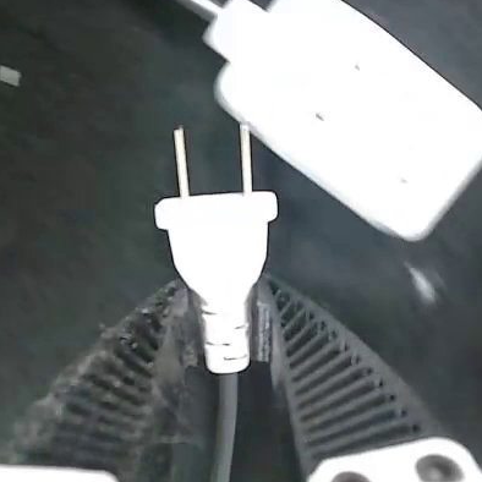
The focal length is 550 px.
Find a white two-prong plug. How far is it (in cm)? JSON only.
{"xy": [217, 235], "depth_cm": 11.3}
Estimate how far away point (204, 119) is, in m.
0.121
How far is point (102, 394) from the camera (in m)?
0.090
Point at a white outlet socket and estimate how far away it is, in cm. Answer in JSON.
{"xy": [357, 107], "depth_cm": 10.5}
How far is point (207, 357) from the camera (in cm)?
12.2
